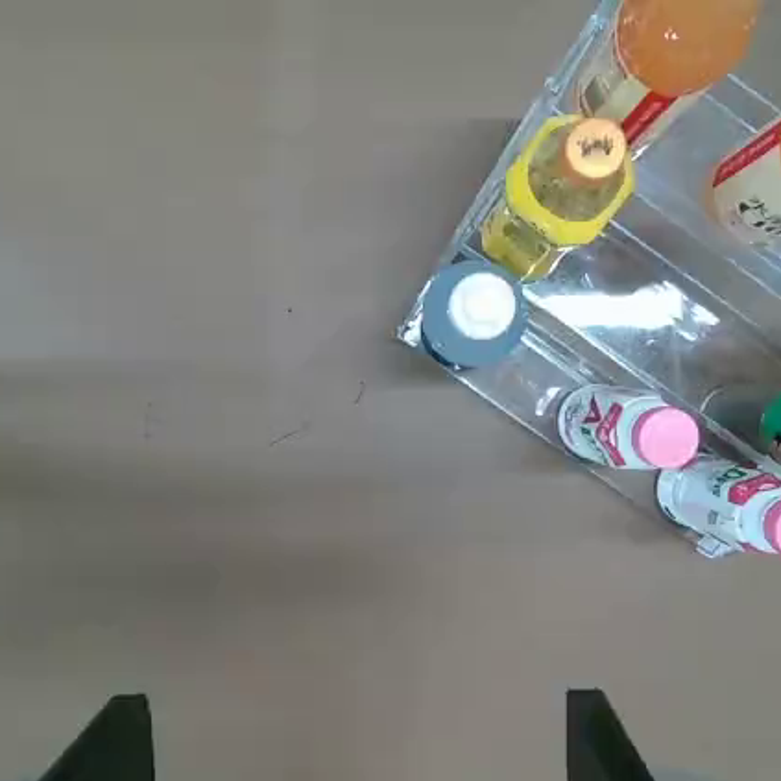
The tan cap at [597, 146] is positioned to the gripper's right.
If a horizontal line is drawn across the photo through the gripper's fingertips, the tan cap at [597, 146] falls above it.
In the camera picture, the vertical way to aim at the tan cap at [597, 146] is up.
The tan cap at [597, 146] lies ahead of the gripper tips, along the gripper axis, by 0.197m.
